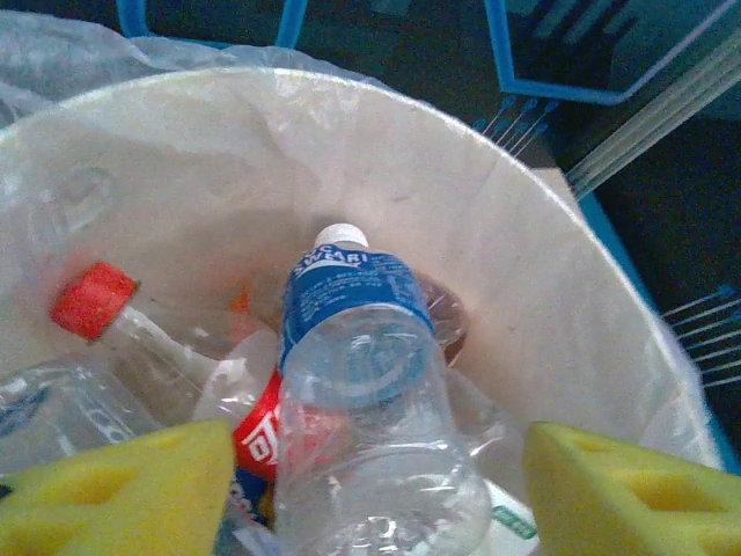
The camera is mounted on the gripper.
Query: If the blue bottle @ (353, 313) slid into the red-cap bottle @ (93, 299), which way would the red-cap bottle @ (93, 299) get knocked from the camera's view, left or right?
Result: left
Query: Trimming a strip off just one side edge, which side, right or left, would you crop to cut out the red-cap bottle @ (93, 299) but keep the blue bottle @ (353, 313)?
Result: left
